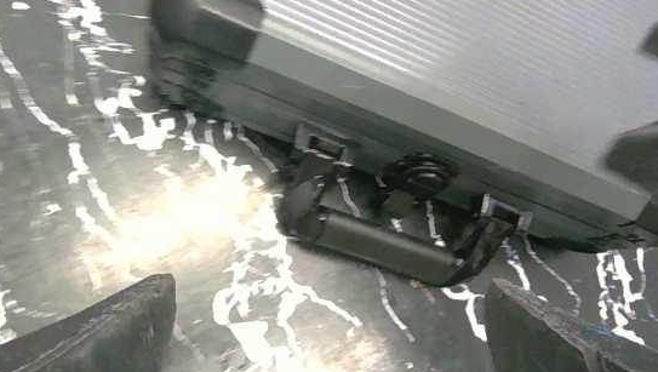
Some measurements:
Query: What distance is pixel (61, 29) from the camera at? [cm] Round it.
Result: The depth is 31 centimeters.
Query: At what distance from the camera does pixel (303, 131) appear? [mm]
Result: Roughly 292 millimeters from the viewpoint.
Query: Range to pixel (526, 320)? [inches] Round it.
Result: I'd say 5 inches.
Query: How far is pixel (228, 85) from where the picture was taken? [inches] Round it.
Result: Its depth is about 11 inches.
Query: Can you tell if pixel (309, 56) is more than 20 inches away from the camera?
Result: No.
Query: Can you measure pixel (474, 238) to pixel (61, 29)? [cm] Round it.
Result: It comes to 28 centimeters.
